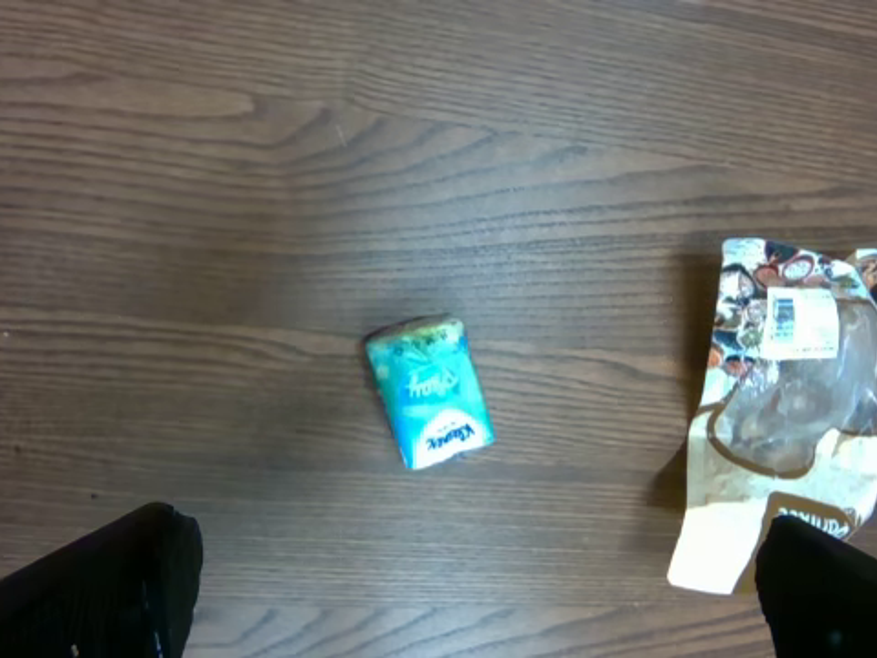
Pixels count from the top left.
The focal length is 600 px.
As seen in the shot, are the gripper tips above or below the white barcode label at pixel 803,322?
Below
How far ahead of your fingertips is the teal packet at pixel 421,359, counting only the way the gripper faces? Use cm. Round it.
20 cm
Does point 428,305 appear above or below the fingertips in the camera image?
Above
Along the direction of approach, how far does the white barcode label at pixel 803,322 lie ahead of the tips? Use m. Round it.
0.22 m
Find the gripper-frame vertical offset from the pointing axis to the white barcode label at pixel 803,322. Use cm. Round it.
Down: 6 cm
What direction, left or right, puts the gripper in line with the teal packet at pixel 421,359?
Left
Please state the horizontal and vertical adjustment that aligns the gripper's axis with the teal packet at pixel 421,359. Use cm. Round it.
Left: 3 cm / down: 8 cm
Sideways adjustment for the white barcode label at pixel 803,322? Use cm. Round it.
Right: 18 cm
